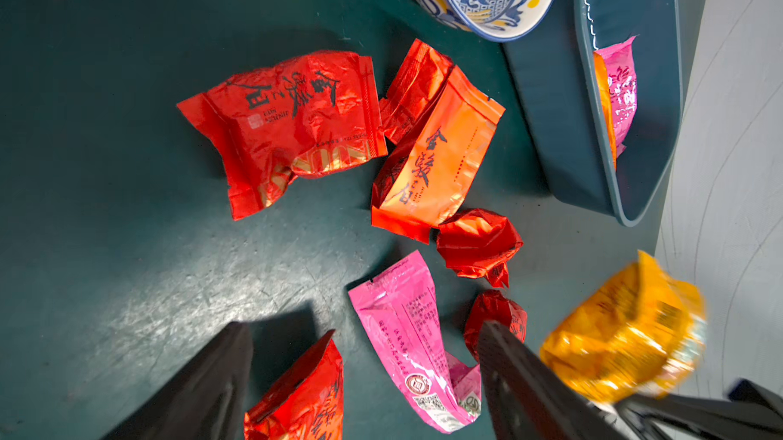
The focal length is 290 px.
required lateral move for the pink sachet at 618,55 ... Right
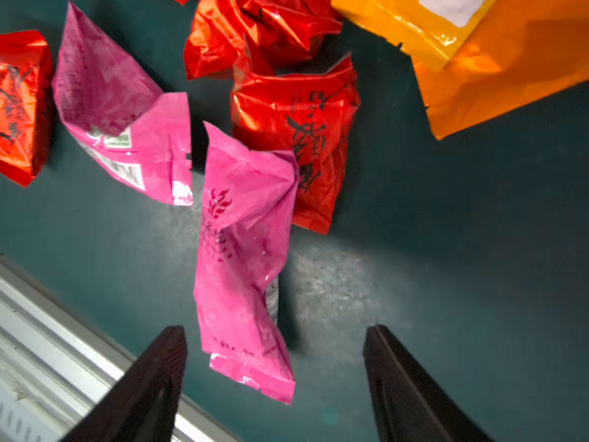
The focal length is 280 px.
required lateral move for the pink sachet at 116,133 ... Left
